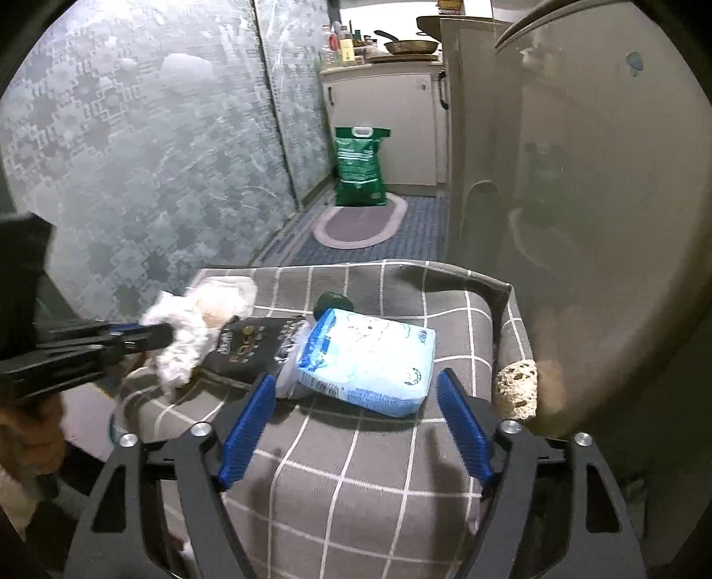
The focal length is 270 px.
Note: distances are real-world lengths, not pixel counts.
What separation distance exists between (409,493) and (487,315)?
132 millimetres

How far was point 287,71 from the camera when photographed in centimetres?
83.6

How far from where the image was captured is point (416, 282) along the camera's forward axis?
7.89 inches

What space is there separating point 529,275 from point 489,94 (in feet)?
1.109

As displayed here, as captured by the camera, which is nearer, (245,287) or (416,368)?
(416,368)

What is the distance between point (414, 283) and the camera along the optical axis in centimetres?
20.0

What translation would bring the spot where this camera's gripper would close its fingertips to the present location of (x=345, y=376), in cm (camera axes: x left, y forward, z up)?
(0.6, 1.2, -0.4)

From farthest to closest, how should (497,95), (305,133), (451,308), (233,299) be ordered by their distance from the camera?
(305,133) > (497,95) > (233,299) > (451,308)

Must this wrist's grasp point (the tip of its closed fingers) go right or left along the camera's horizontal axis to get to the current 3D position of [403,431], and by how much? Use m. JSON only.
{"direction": "right", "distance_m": 0.025}

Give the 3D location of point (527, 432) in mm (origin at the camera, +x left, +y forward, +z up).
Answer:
(-54, 66, -41)

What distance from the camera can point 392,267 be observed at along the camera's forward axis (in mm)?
200

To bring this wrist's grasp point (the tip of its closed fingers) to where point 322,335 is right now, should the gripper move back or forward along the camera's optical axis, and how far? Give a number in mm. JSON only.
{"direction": "forward", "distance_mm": 32}

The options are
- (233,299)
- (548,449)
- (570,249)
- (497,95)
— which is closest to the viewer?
(548,449)

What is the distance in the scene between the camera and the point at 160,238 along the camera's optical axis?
0.509 m

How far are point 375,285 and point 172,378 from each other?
162 mm

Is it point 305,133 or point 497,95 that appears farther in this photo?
point 305,133

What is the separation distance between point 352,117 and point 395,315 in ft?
4.310

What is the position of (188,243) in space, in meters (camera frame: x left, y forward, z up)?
(0.426, 0.598, 0.147)

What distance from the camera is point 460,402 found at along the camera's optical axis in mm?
90

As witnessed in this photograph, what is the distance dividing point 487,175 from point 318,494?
1.618 ft

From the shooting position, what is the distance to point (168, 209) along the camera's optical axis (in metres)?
0.514

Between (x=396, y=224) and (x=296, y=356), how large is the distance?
110.2cm

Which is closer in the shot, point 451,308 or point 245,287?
point 451,308

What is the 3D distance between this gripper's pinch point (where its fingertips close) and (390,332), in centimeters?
3.9

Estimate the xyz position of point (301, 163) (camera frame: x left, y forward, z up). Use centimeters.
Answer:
(24.5, 112.2, 62.5)

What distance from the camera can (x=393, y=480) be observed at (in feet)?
0.368

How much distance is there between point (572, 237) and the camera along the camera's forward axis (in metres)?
0.113
